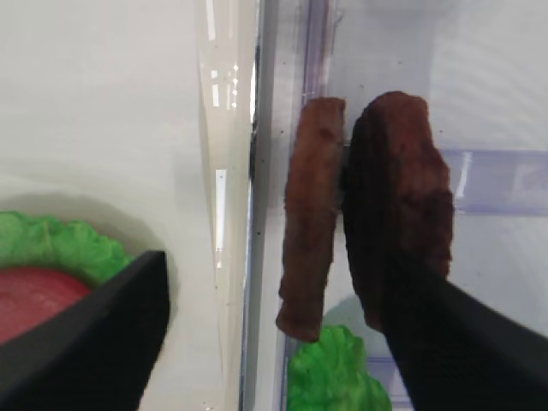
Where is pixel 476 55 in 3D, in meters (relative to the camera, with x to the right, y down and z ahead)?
(0.096, -0.066, 0.202)

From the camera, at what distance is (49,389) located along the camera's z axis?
0.199 feet

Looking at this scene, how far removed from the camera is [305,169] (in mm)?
129

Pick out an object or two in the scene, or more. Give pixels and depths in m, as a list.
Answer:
- outer patty (398, 189): 0.124 m

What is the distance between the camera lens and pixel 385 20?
7.72 inches

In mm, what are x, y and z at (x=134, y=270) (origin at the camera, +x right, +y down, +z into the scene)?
(-35, 19, 103)

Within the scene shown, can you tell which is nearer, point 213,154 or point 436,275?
point 436,275

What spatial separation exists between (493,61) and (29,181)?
23.3 centimetres

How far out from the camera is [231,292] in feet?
0.76

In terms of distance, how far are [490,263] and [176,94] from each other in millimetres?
191

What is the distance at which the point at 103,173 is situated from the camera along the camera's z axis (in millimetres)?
207

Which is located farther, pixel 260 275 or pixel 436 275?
pixel 260 275

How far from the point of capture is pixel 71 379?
67 millimetres

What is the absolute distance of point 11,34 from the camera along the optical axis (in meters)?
0.19

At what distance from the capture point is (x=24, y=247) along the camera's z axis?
0.629 feet

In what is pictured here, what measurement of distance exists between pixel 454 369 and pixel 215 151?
15.2cm

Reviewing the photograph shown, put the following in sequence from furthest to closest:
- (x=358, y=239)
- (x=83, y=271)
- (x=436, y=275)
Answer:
(x=83, y=271) → (x=358, y=239) → (x=436, y=275)

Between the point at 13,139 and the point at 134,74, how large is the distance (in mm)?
67
